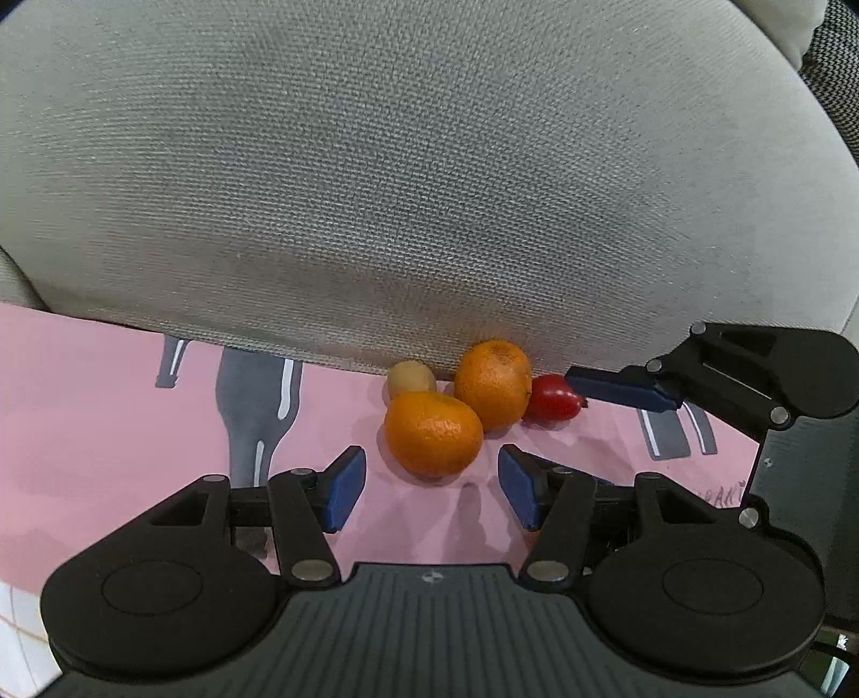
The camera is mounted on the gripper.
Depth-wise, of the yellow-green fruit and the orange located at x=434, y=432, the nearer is the orange.
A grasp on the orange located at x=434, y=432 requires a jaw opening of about 1.7 inches.
